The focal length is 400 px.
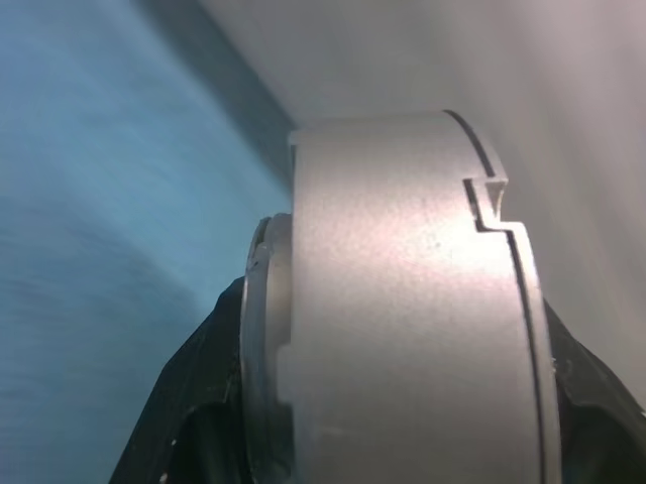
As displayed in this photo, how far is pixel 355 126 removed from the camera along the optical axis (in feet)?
0.252

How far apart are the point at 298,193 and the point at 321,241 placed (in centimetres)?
1.0

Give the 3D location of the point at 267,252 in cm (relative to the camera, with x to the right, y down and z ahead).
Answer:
(-1.0, 0.1, 7.2)

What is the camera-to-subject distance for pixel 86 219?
0.171m

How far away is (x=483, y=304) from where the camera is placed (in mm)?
60

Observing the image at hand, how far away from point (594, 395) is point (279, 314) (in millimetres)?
52

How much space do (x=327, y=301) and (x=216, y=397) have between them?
0.023m

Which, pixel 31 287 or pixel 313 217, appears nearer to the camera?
pixel 313 217

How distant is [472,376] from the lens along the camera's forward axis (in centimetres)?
5.8

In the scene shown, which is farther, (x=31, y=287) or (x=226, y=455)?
(x=31, y=287)

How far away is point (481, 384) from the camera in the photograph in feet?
0.189

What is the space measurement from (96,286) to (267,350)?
121mm

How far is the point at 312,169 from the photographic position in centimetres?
6.9

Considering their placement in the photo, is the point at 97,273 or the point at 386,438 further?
the point at 97,273

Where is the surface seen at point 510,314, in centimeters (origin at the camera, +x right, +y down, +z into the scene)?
(2.8, 1.0, 6.0)

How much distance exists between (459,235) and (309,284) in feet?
0.083

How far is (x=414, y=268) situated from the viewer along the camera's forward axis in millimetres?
61

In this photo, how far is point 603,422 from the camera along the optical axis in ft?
0.197

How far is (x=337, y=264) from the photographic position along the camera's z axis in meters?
0.061

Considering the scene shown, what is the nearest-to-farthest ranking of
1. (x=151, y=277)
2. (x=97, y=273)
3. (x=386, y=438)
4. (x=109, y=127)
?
(x=386, y=438) < (x=97, y=273) < (x=151, y=277) < (x=109, y=127)

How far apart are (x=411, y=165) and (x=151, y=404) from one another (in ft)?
0.190

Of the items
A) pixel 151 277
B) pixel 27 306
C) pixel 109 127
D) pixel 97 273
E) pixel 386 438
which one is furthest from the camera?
pixel 109 127

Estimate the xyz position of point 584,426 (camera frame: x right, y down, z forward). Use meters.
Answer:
(0.041, 0.028, 0.062)
